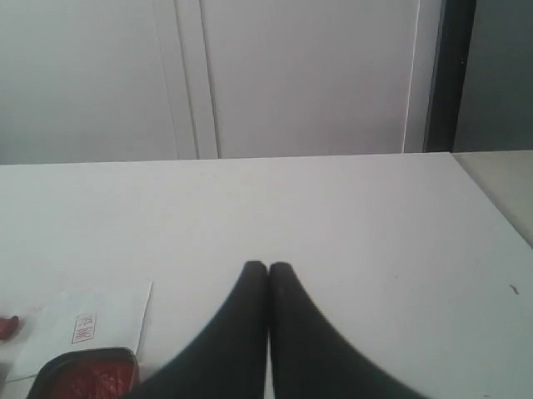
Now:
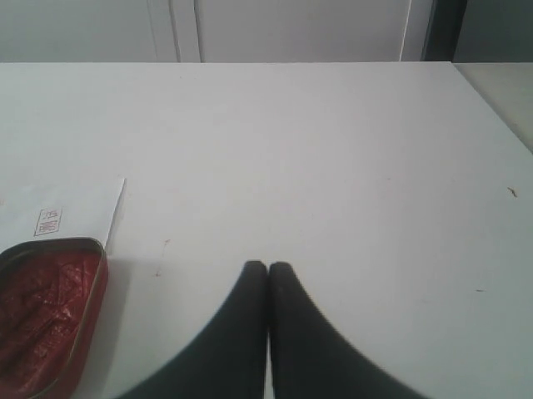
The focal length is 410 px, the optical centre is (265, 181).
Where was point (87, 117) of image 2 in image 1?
[117, 219]
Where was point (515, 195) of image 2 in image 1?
[517, 292]
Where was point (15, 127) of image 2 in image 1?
[53, 231]
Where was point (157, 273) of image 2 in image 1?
hidden
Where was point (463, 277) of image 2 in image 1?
[472, 381]
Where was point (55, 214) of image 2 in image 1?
[90, 321]
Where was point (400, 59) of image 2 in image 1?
[403, 151]
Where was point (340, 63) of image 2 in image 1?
[346, 157]
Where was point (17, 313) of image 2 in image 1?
out of view
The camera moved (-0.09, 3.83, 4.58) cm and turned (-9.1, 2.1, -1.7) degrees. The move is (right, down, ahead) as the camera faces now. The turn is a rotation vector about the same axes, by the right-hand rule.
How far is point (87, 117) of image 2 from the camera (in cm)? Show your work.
Same point in image 1: (117, 219)
Lens distortion: small
With the camera's turn undone = (117, 219) rotated by (9.1, -2.1, 1.7) degrees = (100, 149)
Parallax in y = 149 - 117 = 32 px
Pixels from centre = 149 - 181 = -32 px
Depth = (focal length * move down - pixels from centre * move ahead) / parallax = (410 * 3.83 - (-32) * 4.58) / 32 = (1570.3 - (-146.56)) / 32 = 1716.86 / 32 = 53.7 cm
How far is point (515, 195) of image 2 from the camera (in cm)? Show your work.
Same point in image 1: (517, 292)
Lens distortion: small
With the camera's turn undone = (517, 292) rotated by (9.1, -2.1, 1.7) degrees = (487, 230)
Parallax in y = 230 - 195 = 35 px
Pixels from centre = 230 - 181 = 49 px
Depth = (focal length * move down - pixels from centre * move ahead) / parallax = (410 * 3.83 - 49 * 4.58) / 35 = (1570.3 - 224.42) / 35 = 1345.88 / 35 = 38.5 cm
